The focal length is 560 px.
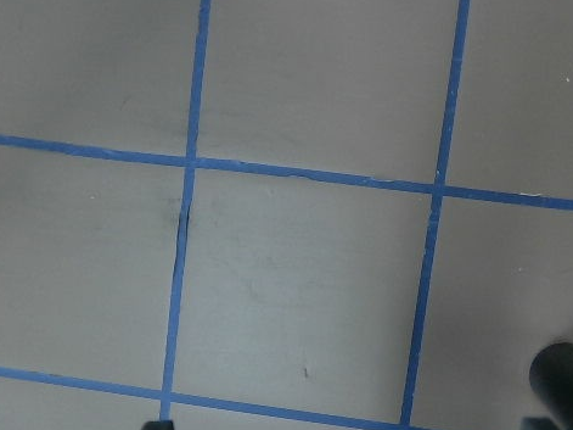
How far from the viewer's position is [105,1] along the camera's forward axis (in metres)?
0.551

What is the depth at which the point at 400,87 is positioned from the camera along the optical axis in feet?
1.734

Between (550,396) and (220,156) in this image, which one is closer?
(550,396)

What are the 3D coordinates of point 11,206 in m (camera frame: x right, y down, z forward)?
(-0.276, -0.008, 0.574)

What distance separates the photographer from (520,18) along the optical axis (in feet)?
1.685

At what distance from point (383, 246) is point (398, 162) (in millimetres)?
81

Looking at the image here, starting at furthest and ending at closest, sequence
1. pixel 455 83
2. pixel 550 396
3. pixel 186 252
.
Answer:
pixel 186 252 > pixel 455 83 > pixel 550 396

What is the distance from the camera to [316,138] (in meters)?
0.539

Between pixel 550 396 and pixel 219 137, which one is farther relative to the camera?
pixel 219 137

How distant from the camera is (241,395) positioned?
0.563 metres

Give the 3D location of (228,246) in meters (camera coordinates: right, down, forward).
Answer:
(-0.057, 0.031, 0.554)

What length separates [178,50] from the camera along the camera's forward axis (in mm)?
547

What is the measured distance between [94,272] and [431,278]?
334 millimetres

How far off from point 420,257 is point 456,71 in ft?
0.583

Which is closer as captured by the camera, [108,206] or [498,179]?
[498,179]

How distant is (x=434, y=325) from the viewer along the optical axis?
21.27 inches

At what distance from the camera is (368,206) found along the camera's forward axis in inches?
21.21

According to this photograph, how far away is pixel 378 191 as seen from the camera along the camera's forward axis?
53.7cm

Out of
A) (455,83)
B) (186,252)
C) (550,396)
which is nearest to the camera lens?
(550,396)

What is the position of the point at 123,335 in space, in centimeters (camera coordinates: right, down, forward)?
(-16.5, 12.2, 57.1)

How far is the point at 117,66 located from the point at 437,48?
0.306 m

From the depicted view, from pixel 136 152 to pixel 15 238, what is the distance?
15.4 cm

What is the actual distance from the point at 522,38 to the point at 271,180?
0.267 m
